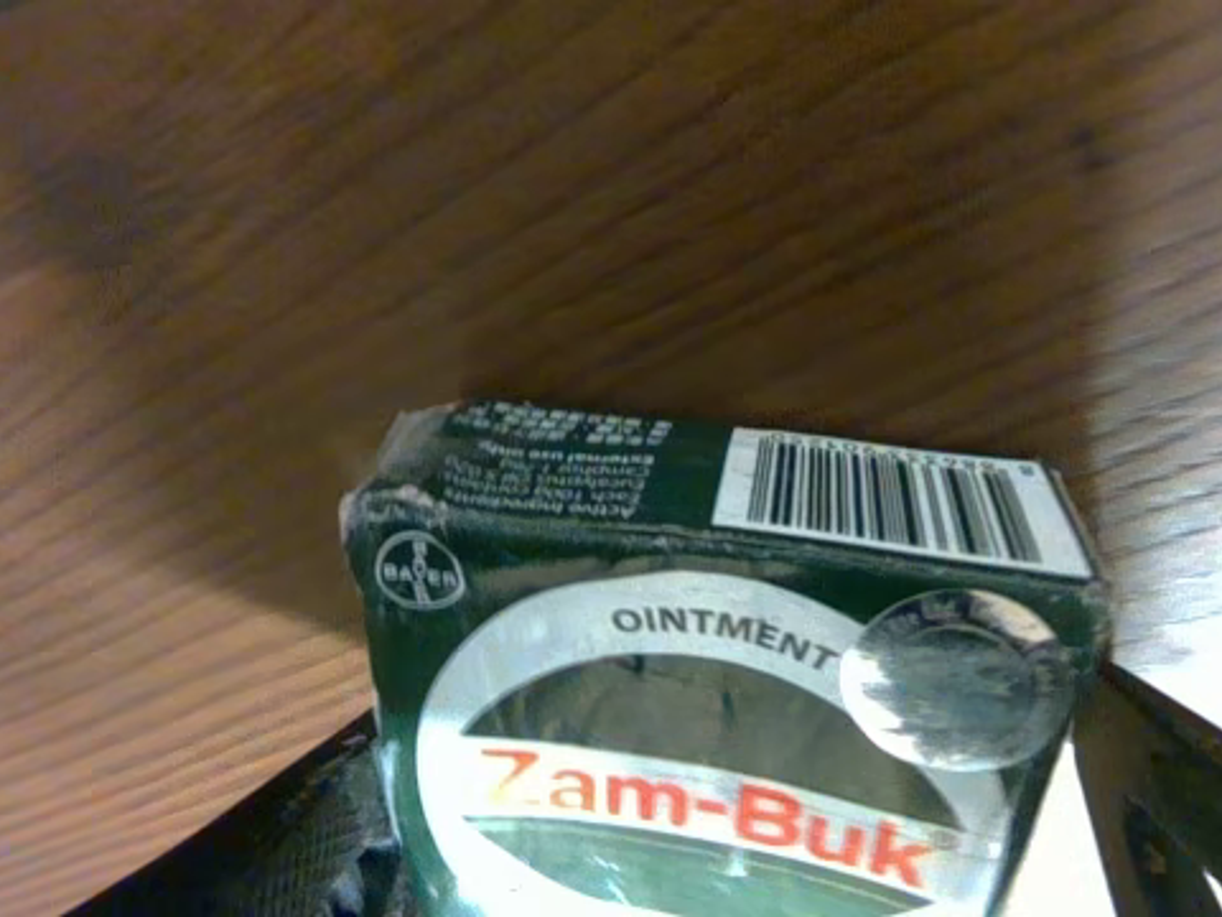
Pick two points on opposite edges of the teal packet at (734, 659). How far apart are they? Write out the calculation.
Physical size ≈ 6.3 cm
Edges: (372, 659), (1098, 659)
Size in the image = 1098 − 372 = 726 px
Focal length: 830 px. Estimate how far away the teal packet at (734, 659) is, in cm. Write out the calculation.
Distance = focal length × physical size / size in the image = 830 × 6.3 / 726 = 7.2 cm
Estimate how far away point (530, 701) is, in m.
0.073
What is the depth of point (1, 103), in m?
0.082
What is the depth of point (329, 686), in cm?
11.1
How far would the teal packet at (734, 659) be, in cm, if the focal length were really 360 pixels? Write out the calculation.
Distance = focal length × physical size / size in the image = 360 × 6.3 / 726 = 3.1 cm
